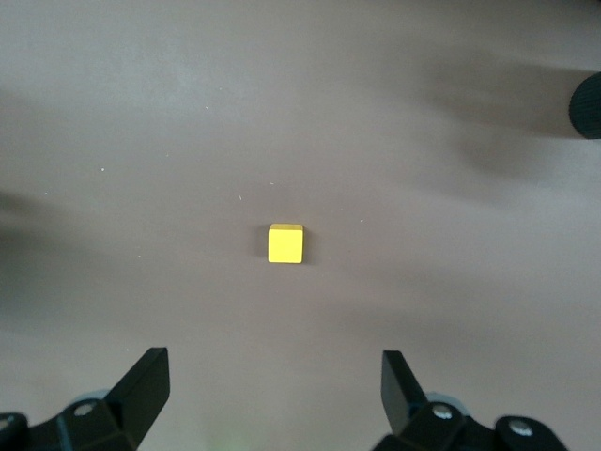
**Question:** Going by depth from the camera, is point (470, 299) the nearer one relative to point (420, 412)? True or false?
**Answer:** false

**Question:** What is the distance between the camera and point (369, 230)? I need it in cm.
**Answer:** 57.6 centimetres

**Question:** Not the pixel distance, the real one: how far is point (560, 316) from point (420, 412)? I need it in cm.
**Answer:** 63.4 centimetres

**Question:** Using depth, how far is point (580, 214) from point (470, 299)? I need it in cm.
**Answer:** 21.3 centimetres

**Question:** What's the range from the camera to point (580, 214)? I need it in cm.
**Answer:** 56.5 centimetres

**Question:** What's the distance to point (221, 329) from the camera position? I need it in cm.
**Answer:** 61.2 centimetres

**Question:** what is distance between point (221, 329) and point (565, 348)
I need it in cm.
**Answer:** 58.2 centimetres

